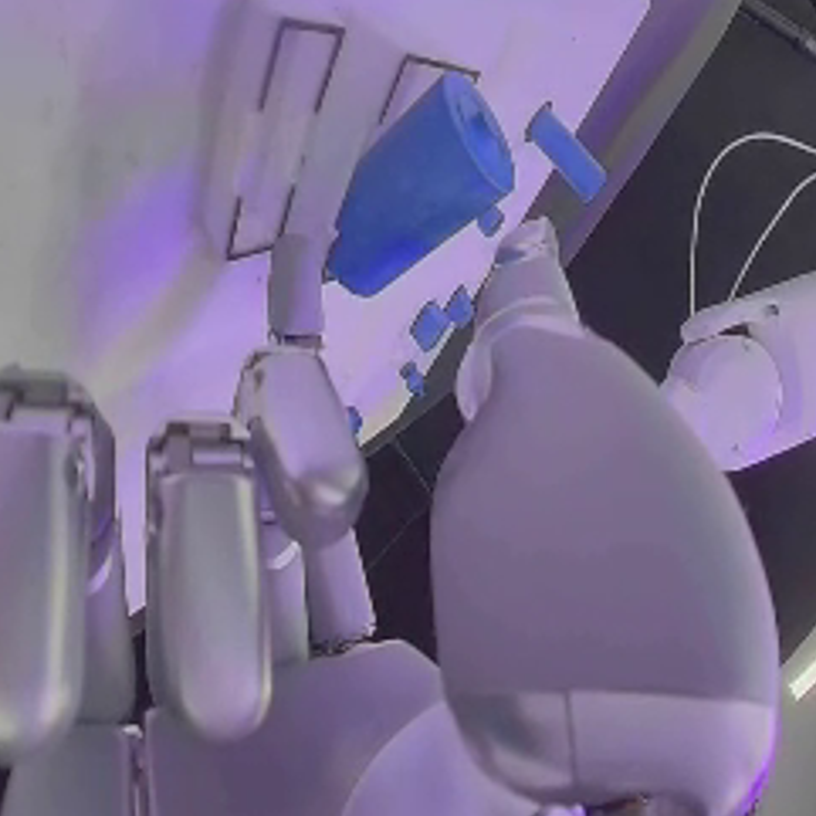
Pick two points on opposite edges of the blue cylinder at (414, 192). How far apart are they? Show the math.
Actual span ≈ 3.0 cm
Opposite edges: (371, 149), (455, 233)
Apparent span = √((455 − 371)² + (233 − 149)²) = 119 px
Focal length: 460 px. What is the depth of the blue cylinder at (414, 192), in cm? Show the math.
Distance = focal length × actual span ÷ apparent span = 460 × 3.0 ÷ 119 = 11.6 cm
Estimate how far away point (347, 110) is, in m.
0.11
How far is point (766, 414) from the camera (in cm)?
27.3
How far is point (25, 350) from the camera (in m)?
0.10
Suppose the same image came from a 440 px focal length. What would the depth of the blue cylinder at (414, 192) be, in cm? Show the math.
Distance = focal length × actual span ÷ apparent span = 440 × 3.0 ÷ 119 = 11.1 cm
